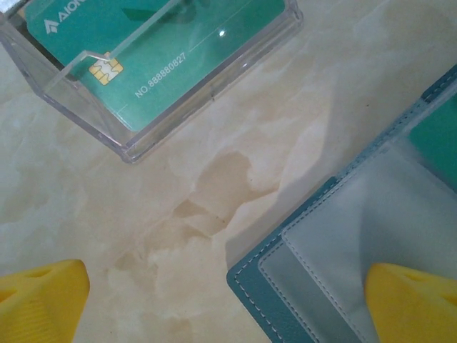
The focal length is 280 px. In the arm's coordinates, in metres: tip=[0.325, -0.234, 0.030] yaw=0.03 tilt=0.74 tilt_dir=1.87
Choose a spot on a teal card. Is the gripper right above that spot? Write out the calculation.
Teal card: at (164, 43)
Where the gripper would land: (235, 272)
Offset right in the image ≈ -0.022 m
Offset up in the image ≈ 0.087 m
Image right, in the arm's axes = (cos(yaw), sin(yaw)) = (cos(0.03), sin(0.03)) = (1.000, 0.030)
Image up, in the arm's axes = (-sin(yaw), cos(yaw)) = (-0.030, 1.000)
Move = offset right · image right + offset up · image up = -0.022 · (1.000, 0.030) + 0.087 · (-0.030, 1.000) = (-0.025, 0.086) m
Goal = tip + move = (0.325, -0.234) + (-0.025, 0.086) = (0.300, -0.148) m
Length of the move = √((-0.025)² + 0.086²) = 0.090 m
Lined up (within 0.02 m)? 0.090 ≥ 0.02, so no
